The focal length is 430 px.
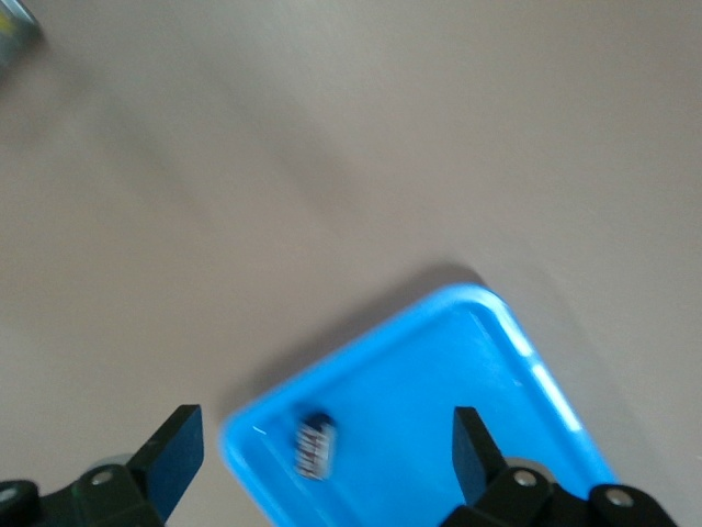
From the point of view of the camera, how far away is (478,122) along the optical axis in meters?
0.315

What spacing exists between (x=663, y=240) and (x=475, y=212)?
0.473ft

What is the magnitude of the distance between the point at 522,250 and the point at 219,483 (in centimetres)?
34.4

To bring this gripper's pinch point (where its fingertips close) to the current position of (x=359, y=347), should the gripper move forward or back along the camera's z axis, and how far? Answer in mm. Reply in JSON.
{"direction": "forward", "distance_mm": 159}

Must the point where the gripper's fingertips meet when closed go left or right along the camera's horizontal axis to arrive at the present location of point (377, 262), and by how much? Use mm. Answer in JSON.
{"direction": "right", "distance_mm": 29}

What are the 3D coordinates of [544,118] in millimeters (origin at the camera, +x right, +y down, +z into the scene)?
(140, -110, 310)

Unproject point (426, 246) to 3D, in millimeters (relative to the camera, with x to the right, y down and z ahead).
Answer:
(57, -17, 337)

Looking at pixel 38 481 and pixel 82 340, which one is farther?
pixel 38 481

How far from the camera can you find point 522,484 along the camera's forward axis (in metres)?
0.101

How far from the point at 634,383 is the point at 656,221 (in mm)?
134

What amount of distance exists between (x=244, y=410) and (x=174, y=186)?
189mm

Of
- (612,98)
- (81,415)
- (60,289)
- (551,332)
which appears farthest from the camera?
(81,415)

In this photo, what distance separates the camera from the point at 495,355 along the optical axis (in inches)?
13.71

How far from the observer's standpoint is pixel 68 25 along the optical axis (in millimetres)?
321

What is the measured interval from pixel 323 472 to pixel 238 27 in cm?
35.7

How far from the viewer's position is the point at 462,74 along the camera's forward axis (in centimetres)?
30.9

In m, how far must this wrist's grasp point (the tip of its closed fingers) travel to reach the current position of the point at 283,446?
0.242

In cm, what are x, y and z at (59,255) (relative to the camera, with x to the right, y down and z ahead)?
(-25.2, -1.1, 36.1)

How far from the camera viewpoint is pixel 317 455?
0.349m

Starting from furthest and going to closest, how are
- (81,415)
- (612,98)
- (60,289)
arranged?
(81,415), (60,289), (612,98)

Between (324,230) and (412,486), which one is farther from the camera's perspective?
(412,486)

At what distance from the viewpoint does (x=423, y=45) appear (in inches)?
12.07

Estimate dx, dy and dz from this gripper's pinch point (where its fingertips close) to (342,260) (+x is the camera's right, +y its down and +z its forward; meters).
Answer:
(0.001, -0.068, 0.180)

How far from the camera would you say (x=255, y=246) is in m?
0.347

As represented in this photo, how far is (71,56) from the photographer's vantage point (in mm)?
326

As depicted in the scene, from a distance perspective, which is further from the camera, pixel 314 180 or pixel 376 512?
pixel 376 512

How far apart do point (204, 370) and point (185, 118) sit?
212mm
